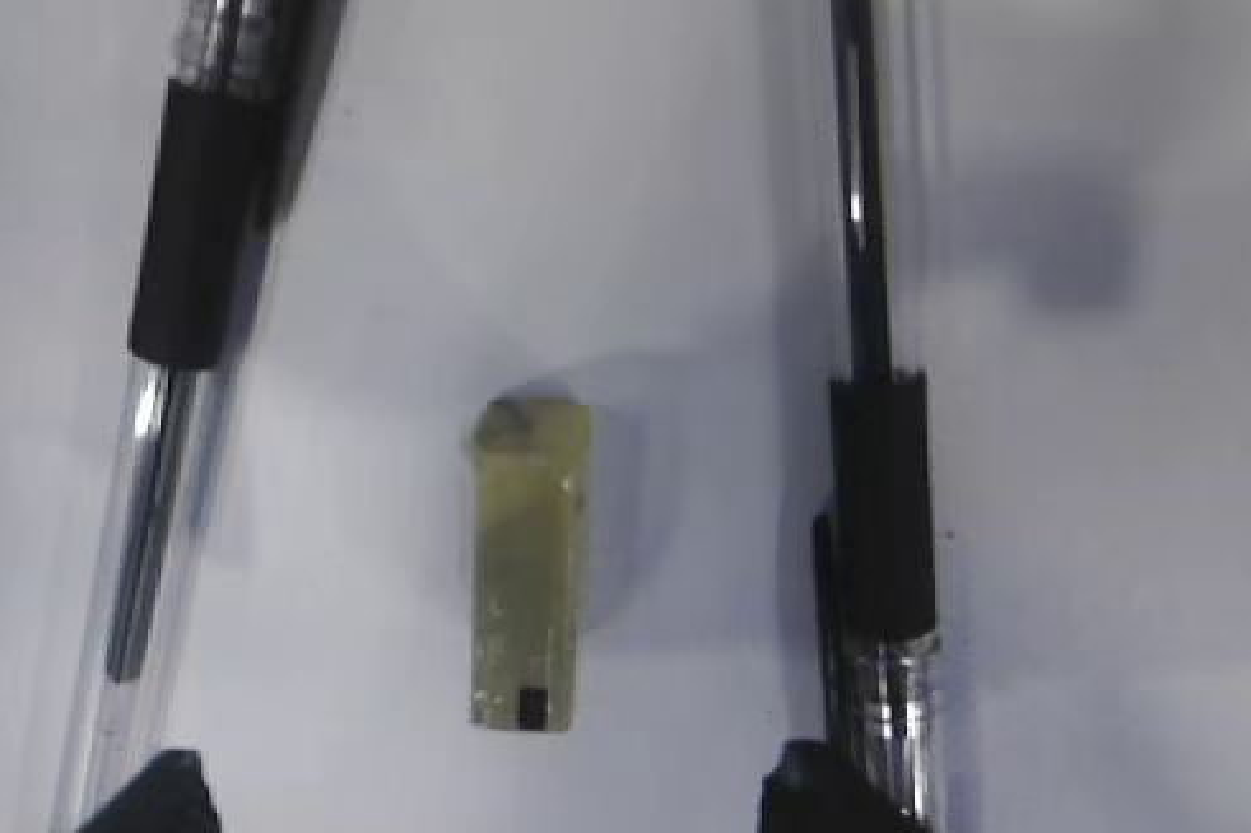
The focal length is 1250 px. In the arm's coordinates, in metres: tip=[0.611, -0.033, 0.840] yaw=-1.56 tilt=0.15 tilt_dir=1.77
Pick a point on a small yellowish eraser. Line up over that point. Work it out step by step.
Small yellowish eraser: pixel (528, 439)
Spot straight below the gripper: (498, 693)
Offset right in the picture ≈ 0.002 m
Offset up in the picture ≈ 0.026 m
Picture right, in the arm's axes = (cos(yaw), sin(yaw)) = (cos(-1.56), sin(-1.56)) = (0.011, -1.000)
Picture up, in the arm's axes = (-sin(yaw), cos(yaw)) = (1.000, 0.011)
Move = offset right × picture right + offset up × picture up = 0.002 × (0.011, -1.000) + 0.026 × (1.000, 0.011) = (0.026, -0.002) m
Goal = tip + move = (0.611, -0.033) + (0.026, -0.002) = (0.637, -0.035) m
Length of the move = √(0.026² + (-0.002)²) = 0.026 m
Lined up before the move (within 0.02 m)? 0.026 ≥ 0.02, so no
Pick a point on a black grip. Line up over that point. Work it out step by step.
Black grip: pixel (880, 416)
Spot straight below the gripper: (498, 693)
Offset right in the picture ≈ 0.039 m
Offset up in the picture ≈ 0.028 m
Picture right, in the arm's axes = (cos(yaw), sin(yaw)) = (cos(-1.56), sin(-1.56)) = (0.011, -1.000)
Picture up, in the arm's axes = (-sin(yaw), cos(yaw)) = (1.000, 0.011)
Move = offset right × picture right + offset up × picture up = 0.039 × (0.011, -1.000) + 0.028 × (1.000, 0.011) = (0.028, -0.039) m
Goal = tip + move = (0.611, -0.033) + (0.028, -0.039) = (0.639, -0.072) m
Length of the move = √(0.028² + (-0.039)²) = 0.048 m
Lined up before the move (within 0.02 m)? 0.048 ≥ 0.02, so no
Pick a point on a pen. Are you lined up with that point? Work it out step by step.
Pen: pixel (875, 541)
Spot straight below the gripper: (498, 693)
Offset right in the picture ≈ 0.040 m
Offset up in the picture ≈ 0.014 m
Picture right, in the arm's axes = (cos(yaw), sin(yaw)) = (cos(-1.56), sin(-1.56)) = (0.011, -1.000)
Picture up, in the arm's axes = (-sin(yaw), cos(yaw)) = (1.000, 0.011)
Move = offset right × picture right + offset up × picture up = 0.040 × (0.011, -1.000) + 0.014 × (1.000, 0.011) = (0.014, -0.040) m
Goal = tip + move = (0.611, -0.033) + (0.014, -0.040) = (0.625, -0.073) m
Length of the move = √(0.014² + (-0.040)²) = 0.042 m
Lined up (within 0.02 m)? 0.042 ≥ 0.02, so no
